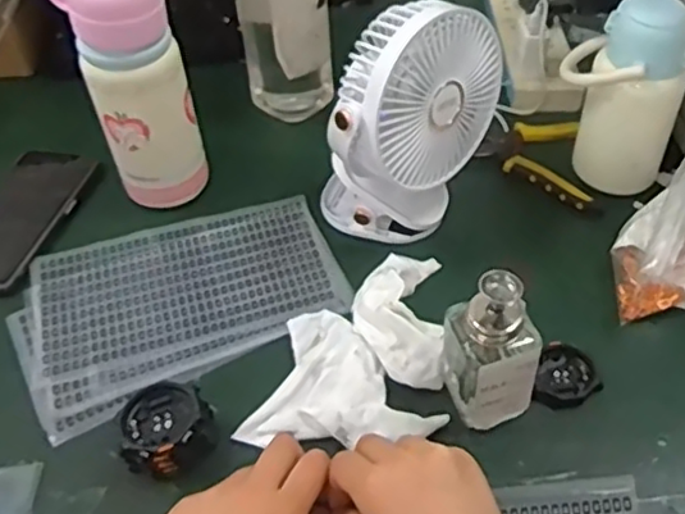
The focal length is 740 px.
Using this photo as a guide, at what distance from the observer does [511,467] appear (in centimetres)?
50.8

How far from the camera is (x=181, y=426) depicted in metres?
0.516

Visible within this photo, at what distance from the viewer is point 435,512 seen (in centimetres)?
41.9

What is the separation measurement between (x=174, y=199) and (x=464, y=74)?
289 millimetres

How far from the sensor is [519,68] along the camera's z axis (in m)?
0.757

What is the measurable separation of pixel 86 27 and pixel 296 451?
34.5 cm

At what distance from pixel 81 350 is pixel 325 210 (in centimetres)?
22.5

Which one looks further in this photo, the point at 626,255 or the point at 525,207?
the point at 525,207

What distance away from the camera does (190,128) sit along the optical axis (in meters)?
0.653

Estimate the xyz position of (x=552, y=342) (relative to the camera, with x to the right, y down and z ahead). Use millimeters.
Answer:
(162, 66, 560)

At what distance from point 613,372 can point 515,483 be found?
0.419 ft

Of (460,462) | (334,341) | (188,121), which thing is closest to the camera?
(460,462)

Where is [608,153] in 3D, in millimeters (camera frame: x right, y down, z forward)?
(242, -94, 644)

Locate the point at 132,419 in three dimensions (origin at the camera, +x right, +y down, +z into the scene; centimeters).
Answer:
(-13.3, 10.4, 52.2)

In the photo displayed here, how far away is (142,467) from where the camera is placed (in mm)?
526

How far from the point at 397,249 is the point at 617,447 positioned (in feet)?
0.802

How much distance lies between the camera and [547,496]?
47.7 cm

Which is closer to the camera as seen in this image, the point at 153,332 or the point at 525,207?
the point at 153,332

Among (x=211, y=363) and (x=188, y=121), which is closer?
(x=211, y=363)

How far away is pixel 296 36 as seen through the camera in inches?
27.69

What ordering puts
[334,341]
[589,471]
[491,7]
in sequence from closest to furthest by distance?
1. [589,471]
2. [334,341]
3. [491,7]

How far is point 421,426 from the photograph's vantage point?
0.529 meters

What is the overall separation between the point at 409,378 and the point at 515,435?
0.086 meters
